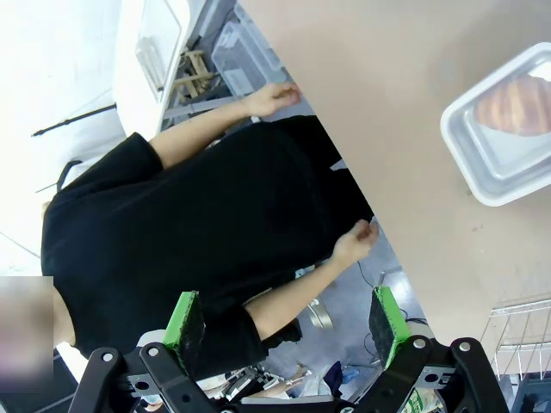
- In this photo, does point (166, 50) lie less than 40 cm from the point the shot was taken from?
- no
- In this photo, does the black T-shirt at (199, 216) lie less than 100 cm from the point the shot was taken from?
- yes
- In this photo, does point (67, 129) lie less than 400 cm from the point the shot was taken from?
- yes
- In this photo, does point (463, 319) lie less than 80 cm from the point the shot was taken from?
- yes
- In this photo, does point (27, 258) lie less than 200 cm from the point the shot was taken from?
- no
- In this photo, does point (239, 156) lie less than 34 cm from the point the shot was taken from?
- no
